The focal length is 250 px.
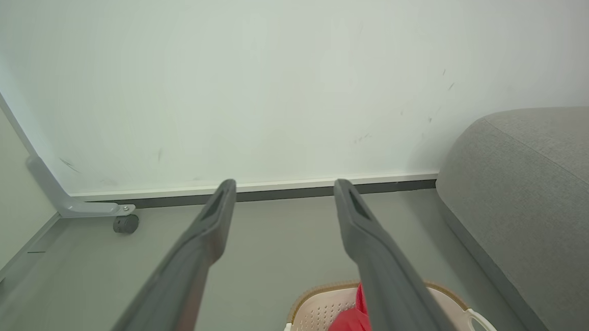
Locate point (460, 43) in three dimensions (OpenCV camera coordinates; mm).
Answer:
(401, -294, 605)

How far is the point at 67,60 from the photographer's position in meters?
0.517

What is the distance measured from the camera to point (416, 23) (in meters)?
0.572

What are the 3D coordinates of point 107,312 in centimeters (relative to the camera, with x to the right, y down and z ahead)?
(-40.3, 31.9, 48.3)

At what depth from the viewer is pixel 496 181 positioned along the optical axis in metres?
0.492

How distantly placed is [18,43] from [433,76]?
96.5 centimetres

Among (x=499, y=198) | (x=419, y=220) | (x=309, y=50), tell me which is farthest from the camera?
(x=419, y=220)

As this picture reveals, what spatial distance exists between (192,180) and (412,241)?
2.116 ft

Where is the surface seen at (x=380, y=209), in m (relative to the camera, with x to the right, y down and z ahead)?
(0.269, 0.135, 0.765)

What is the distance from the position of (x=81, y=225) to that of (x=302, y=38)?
2.637ft

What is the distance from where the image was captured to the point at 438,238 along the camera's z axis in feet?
2.196

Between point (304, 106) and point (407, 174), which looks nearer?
point (304, 106)

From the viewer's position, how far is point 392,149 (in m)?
0.745

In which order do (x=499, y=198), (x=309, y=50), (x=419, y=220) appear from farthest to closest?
1. (x=419, y=220)
2. (x=309, y=50)
3. (x=499, y=198)

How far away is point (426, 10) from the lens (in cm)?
56.0

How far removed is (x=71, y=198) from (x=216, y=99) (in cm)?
49.9

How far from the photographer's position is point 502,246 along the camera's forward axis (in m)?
0.475

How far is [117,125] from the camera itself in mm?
606

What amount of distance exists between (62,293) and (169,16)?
0.669m

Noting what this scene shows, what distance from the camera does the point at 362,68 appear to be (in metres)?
0.610

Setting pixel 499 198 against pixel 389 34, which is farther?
pixel 389 34

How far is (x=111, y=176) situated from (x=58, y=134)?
165 mm

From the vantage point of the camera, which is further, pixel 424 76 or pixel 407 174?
pixel 407 174
